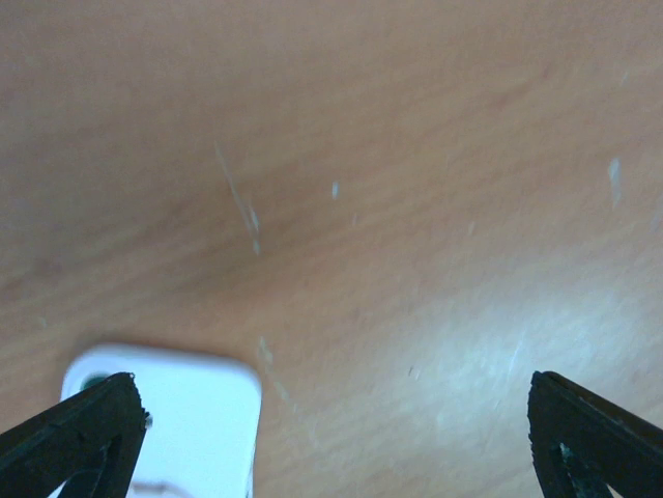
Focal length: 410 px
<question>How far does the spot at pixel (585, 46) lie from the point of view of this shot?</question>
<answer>180 mm</answer>
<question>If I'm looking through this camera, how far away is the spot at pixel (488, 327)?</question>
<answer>183 mm</answer>
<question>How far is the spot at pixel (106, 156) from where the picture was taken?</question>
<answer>161 mm</answer>
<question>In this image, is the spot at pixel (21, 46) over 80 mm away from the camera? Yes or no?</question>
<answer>Yes</answer>
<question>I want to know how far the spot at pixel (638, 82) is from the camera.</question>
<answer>184 mm</answer>
